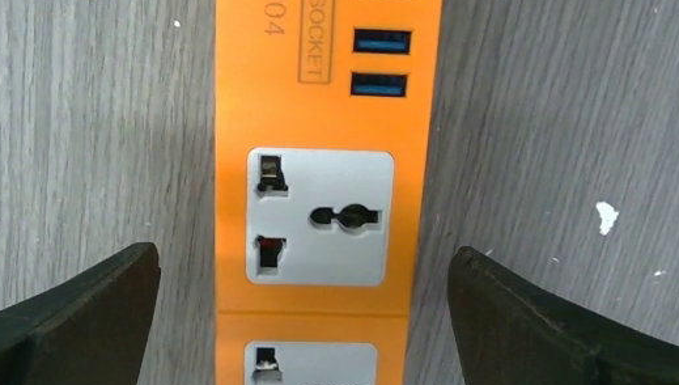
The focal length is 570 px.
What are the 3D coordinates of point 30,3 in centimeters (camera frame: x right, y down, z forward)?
(-8.1, -4.9, 14.2)

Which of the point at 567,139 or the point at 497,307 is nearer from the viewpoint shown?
the point at 497,307

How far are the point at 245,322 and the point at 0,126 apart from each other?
3.41 inches

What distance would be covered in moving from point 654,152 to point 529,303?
0.312 feet

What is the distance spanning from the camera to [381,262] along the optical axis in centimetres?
13.8

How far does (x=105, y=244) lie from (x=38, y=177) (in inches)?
1.04

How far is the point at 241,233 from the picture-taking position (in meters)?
0.133

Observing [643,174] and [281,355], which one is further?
[643,174]

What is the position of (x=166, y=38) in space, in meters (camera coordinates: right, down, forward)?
(-0.046, -0.041, 0.148)

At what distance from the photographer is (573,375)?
0.079 meters

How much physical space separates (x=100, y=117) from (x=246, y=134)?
0.171 feet

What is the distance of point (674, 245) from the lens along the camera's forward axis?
0.179m

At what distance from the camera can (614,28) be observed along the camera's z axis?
159 millimetres

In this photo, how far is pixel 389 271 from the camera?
13.9 cm

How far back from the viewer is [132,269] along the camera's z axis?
127mm

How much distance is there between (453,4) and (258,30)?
0.060 metres

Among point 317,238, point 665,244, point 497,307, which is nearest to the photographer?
point 497,307

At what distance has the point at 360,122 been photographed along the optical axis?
12.8 centimetres

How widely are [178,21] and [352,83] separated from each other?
55 millimetres

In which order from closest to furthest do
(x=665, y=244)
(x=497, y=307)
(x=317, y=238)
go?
(x=497, y=307) → (x=317, y=238) → (x=665, y=244)

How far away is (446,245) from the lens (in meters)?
0.172

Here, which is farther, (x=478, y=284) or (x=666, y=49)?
(x=666, y=49)

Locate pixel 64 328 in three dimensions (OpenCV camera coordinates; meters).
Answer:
(-0.046, 0.023, 0.092)
